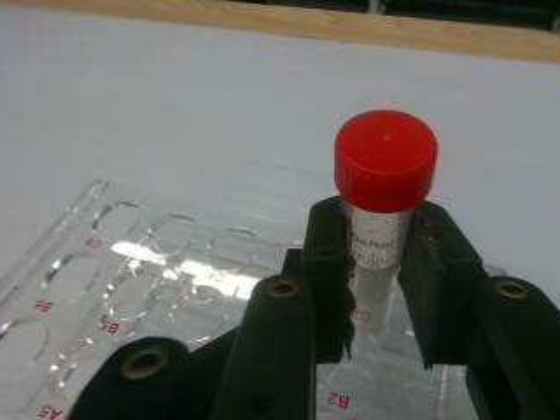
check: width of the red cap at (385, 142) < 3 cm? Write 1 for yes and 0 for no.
1
